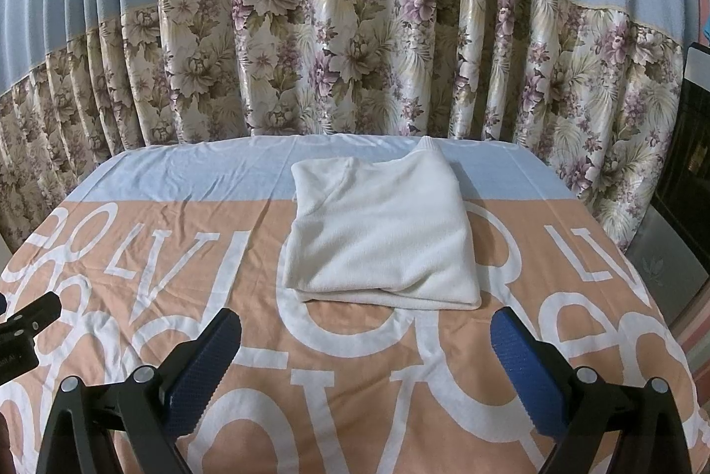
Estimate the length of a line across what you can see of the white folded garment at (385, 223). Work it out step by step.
True span ~ 18.3 cm
Edge pixels: (292, 223), (469, 223)
Span in the image = 469 - 292 = 177 px
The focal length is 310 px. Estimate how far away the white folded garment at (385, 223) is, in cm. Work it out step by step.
Depth = focal length * true span / span in the image = 310 * 18.3 / 177 = 32.1 cm
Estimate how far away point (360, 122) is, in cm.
82.5
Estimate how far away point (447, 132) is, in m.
0.818
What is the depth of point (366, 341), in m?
0.253
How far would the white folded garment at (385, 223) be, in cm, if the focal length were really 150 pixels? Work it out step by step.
Depth = focal length * true span / span in the image = 150 * 18.3 / 177 = 15.5 cm
